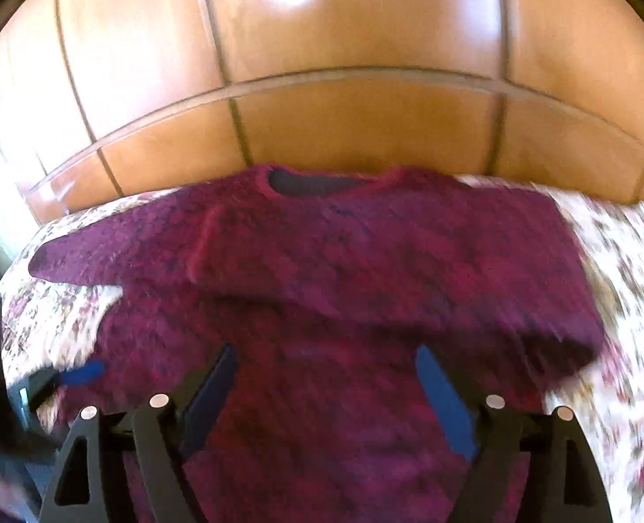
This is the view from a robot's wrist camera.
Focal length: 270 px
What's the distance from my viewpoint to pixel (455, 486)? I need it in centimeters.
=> That's 8.7 cm.
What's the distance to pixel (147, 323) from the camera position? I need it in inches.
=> The camera is 7.1 in from pixel (147, 323).
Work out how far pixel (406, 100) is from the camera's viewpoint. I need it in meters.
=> About 0.272 m.
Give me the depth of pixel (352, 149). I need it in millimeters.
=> About 335 mm.
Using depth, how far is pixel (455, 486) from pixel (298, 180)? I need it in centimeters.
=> The distance is about 26.6 cm.
